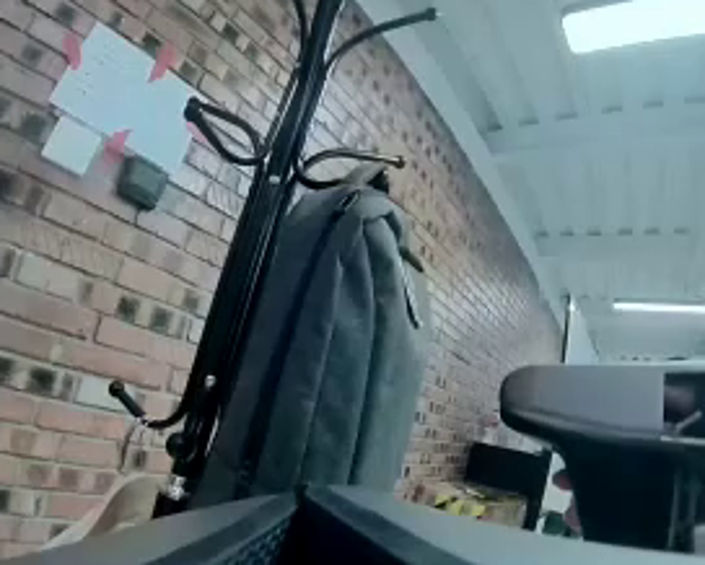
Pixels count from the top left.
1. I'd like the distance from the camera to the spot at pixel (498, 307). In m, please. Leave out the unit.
2.55
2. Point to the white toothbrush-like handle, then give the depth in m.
white toothbrush-like handle not found
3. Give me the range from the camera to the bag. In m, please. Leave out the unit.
0.27
